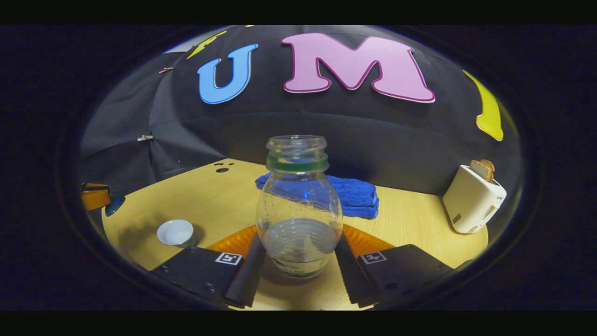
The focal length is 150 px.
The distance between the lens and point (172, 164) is 69 cm.
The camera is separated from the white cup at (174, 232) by 21 cm.
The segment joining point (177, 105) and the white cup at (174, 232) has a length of 69 cm.
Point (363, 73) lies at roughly 27 cm from the camera.
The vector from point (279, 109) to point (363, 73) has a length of 28 cm.
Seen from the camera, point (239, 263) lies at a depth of 7 cm.
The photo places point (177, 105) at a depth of 48 cm.
